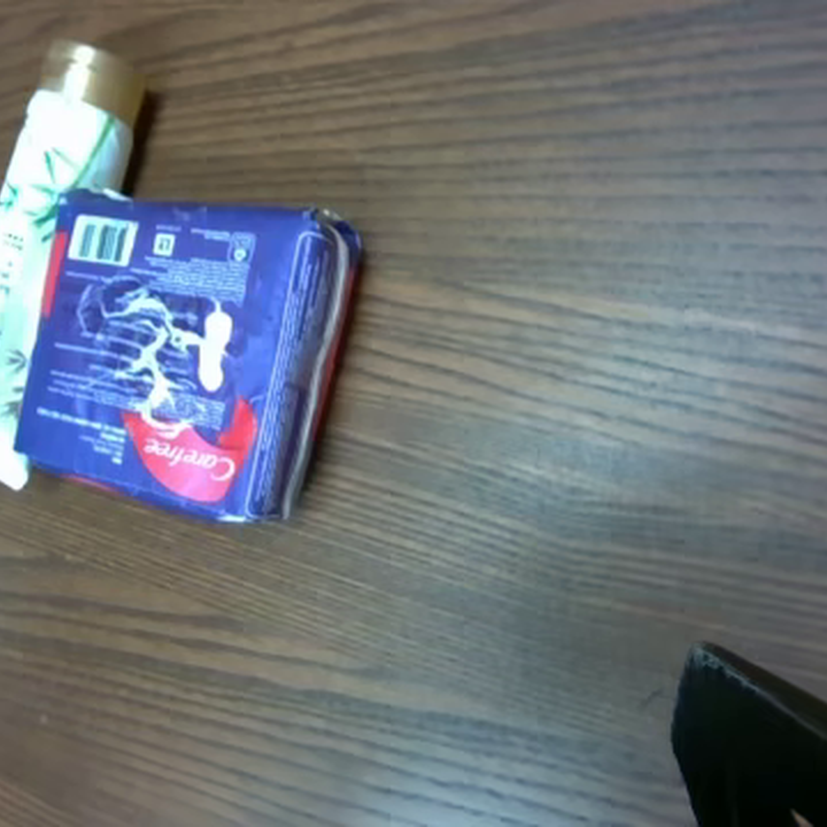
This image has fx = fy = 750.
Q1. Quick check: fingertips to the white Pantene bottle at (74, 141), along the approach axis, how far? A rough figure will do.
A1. approx. 29cm

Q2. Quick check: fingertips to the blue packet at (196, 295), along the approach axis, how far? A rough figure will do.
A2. approx. 21cm

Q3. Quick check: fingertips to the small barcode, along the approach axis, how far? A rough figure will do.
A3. approx. 24cm

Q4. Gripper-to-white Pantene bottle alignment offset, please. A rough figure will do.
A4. 11cm left, 4cm up

